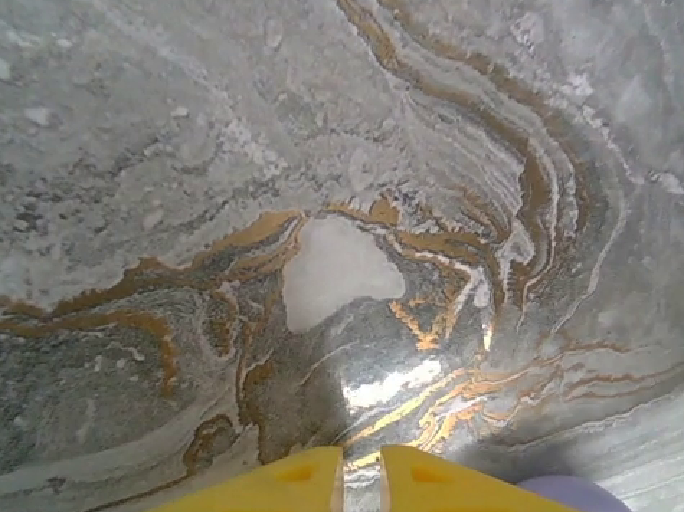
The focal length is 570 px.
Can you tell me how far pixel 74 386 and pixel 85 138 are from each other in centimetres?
3.5

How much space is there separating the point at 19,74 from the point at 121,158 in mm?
15

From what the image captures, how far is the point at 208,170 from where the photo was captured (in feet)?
0.269

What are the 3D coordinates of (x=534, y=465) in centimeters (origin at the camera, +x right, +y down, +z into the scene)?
(4.1, 4.5, 11.9)

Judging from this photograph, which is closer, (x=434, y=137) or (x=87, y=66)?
(x=87, y=66)

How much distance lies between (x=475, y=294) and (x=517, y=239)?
1.3cm

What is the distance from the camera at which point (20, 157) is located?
0.073 metres

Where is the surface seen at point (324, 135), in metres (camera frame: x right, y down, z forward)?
(-0.003, -0.018, 0.087)

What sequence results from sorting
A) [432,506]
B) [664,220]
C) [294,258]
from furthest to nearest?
[664,220] → [294,258] → [432,506]

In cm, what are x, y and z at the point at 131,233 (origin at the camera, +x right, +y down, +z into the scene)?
(-2.9, -0.3, 7.9)

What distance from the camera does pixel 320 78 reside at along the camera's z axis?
8.5 centimetres

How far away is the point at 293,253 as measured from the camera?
8.9 cm

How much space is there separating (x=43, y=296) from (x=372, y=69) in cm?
5.8

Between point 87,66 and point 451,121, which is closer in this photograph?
point 87,66

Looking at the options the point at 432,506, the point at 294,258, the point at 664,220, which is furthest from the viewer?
the point at 664,220

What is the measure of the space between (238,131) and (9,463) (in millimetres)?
57

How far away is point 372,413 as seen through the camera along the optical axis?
0.329ft

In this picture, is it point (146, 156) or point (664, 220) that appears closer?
point (146, 156)

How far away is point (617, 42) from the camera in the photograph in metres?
0.105

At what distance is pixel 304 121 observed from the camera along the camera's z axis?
8.6 centimetres

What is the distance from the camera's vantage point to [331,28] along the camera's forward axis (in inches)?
3.33

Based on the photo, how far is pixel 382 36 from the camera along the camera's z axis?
88mm

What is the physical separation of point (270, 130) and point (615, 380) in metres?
0.094
